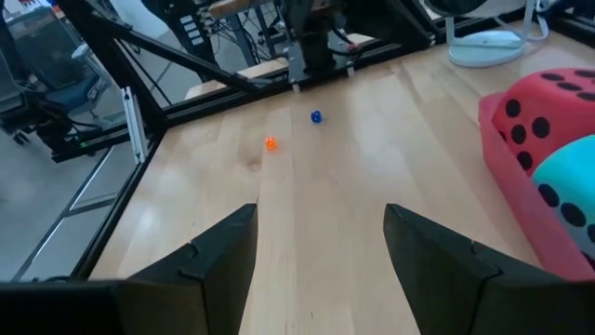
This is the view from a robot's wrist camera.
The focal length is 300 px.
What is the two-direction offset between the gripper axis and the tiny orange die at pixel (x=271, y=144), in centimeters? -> 5.0 centimeters left, then 7.8 centimeters down
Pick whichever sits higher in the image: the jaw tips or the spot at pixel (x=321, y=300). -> the jaw tips
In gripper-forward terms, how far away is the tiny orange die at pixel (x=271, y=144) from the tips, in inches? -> about 13.7 inches
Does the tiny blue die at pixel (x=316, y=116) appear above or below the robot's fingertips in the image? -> above
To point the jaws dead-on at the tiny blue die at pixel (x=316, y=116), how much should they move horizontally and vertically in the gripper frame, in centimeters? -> 2.0 centimeters right, then 4.0 centimeters down
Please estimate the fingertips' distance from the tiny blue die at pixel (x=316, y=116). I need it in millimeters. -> about 379 millimeters
